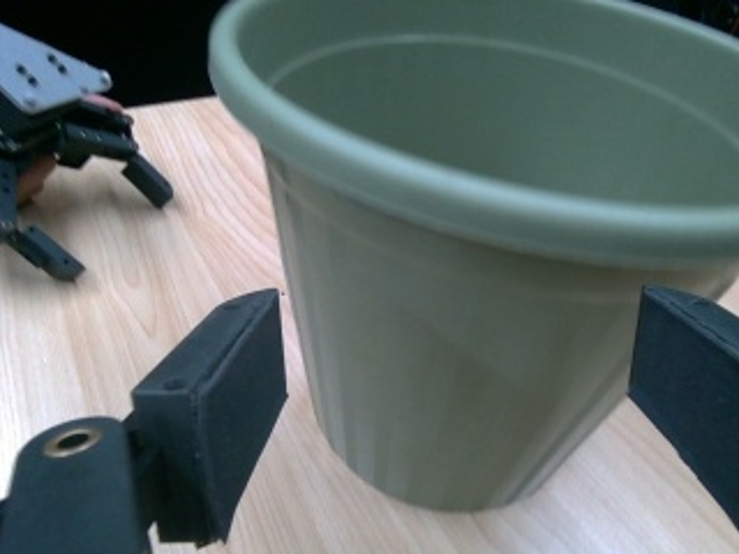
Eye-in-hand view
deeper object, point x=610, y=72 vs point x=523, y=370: Point x=610, y=72
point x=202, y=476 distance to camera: 67mm
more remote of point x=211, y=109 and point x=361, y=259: Point x=211, y=109
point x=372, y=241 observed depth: 135mm
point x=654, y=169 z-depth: 239mm
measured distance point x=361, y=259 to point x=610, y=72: 185mm
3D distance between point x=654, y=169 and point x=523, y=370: 152mm
